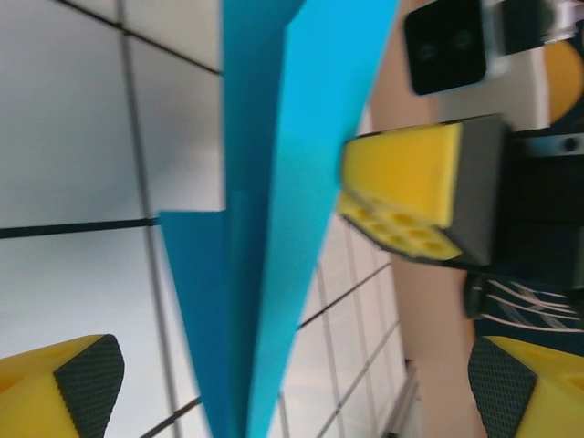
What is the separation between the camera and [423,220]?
119 mm

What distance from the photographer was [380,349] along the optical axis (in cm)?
51.1

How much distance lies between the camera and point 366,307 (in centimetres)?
47.6

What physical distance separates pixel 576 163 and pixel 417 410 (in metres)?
0.648

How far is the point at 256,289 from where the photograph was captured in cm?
10.1

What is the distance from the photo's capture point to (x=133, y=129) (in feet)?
0.601

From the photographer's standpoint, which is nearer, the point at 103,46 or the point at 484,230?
the point at 484,230

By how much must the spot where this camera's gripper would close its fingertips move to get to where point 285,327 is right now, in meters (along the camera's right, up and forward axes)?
(-0.003, 0.002, 0.015)

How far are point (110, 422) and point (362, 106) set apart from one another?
0.164 m

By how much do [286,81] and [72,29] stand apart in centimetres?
12.5

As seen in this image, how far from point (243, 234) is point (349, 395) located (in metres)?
0.352

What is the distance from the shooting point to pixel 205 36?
0.802 ft

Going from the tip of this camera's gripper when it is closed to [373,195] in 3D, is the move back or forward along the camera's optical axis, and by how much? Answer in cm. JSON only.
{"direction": "forward", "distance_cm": 2.6}

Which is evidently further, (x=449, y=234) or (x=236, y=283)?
(x=449, y=234)

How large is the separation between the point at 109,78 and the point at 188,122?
5.3cm

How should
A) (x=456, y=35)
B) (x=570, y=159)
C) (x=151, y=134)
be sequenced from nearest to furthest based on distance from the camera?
(x=570, y=159) → (x=456, y=35) → (x=151, y=134)

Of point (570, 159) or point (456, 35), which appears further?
point (456, 35)

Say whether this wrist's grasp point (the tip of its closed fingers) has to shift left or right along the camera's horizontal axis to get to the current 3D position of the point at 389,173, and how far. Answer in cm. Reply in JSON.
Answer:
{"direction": "right", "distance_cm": 3.1}

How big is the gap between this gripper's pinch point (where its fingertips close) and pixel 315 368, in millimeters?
253

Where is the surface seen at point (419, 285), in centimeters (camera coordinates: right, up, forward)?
(23.9, -11.9, 66.7)

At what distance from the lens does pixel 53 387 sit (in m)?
0.070

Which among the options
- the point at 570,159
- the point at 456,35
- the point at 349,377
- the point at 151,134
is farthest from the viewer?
the point at 349,377

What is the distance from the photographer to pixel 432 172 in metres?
0.116

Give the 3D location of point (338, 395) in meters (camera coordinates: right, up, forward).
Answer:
(0.050, -0.177, 0.365)

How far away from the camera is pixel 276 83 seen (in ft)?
0.319

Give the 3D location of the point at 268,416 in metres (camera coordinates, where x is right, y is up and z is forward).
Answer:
(-0.007, -0.061, 0.111)
